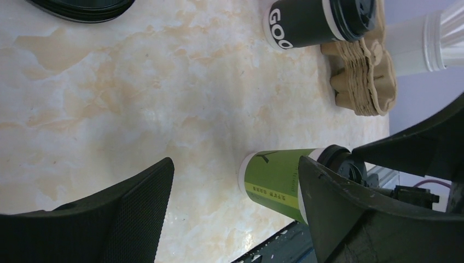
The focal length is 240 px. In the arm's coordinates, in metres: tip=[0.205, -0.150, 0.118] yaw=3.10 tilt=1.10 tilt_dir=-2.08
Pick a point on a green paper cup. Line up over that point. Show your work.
Green paper cup: at (268, 172)
Going straight down, the gripper lands at: (162, 155)
Offset right in the picture ~ 0.098 m
Offset up in the picture ~ -0.019 m
Picture right, in the arm's axes = (cos(yaw), sin(yaw)) = (cos(3.10), sin(3.10)) = (-0.999, 0.042)
Picture up, in the arm's axes = (-sin(yaw), cos(yaw)) = (-0.042, -0.999)
Move = offset right * picture right + offset up * picture up = 0.098 * (-0.999, 0.042) + (-0.019) * (-0.042, -0.999) = (-0.097, 0.023) m
New position = tip + move = (0.205, -0.150) + (-0.097, 0.023) = (0.108, -0.127) m
Length of the move = sqrt((-0.097)**2 + 0.023**2) = 0.100 m
Already lined up (within 0.02 m)? 0.100 >= 0.02, so no
